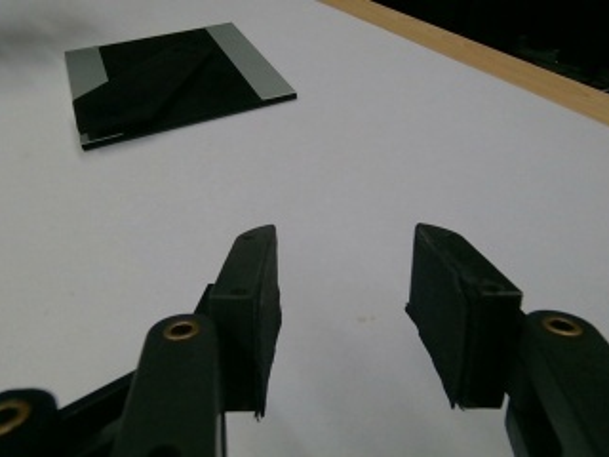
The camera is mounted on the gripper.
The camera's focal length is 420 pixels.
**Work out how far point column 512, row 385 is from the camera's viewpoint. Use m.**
0.071 m

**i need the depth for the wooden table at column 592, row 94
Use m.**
0.368 m

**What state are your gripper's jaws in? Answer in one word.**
Open

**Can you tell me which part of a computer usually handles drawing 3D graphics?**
The graphics card (GPU)

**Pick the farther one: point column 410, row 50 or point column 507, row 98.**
point column 410, row 50

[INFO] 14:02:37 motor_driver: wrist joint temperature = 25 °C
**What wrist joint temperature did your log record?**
25 °C

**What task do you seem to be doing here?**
Possibly reaching for a flat panel

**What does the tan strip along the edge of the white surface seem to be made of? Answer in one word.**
Wood

